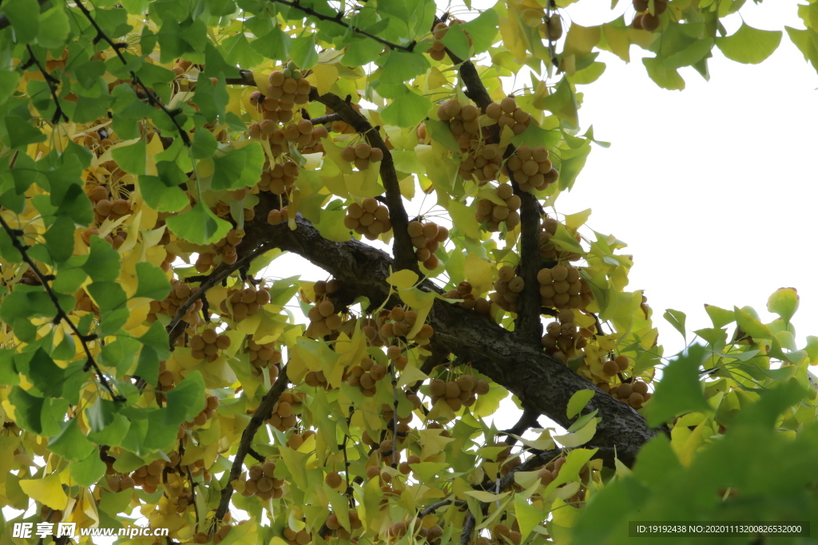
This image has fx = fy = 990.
> Find the distance between the thin twig at (386, 177) and the camera.
4.3 ft
> Depth check: is pixel (100, 266) in front of the thick tree branch at (464, 336) from the camera's point of view?
yep
> Which object, pixel (34, 399) or pixel (336, 218), has more distance to the camera?
pixel (336, 218)
